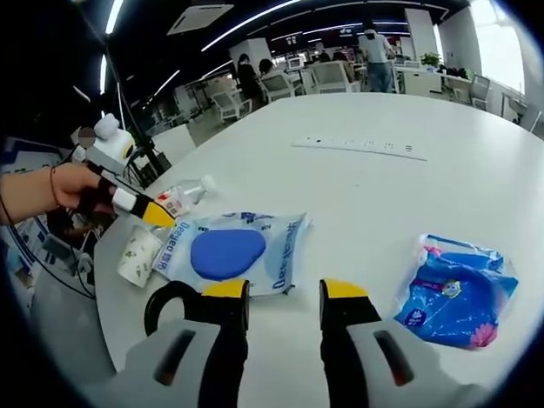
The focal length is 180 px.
(1) How much further from the camera does point 220,106 appear to be than point 156,290, in centimeters? Round it. Use a full sentence.
Solution: Subtracting the depth of point 156,290 from that of point 220,106 gives 273 cm.
(2) Would you say point 348,297 or point 201,132 is farther from the camera? Use a full sentence.
Solution: Out of point 348,297 and point 201,132, the one further from the camera is point 201,132.
(3) Looking at this photo, what's the depth of point 413,291, in centimeters? Round it. Use a full sentence.
Solution: Along the camera's viewing axis, point 413,291 is 11 cm out.
(4) What is the distance between the camera and point 409,265, in centimeters? Round it. Use a full sentence.
Solution: Seen from the camera, point 409,265 lies at a depth of 14 cm.
(5) Estimate depth: point 199,132. Give it in centimeters. Round it. Use a full sentence.
Solution: Point 199,132 is at a depth of 408 cm.
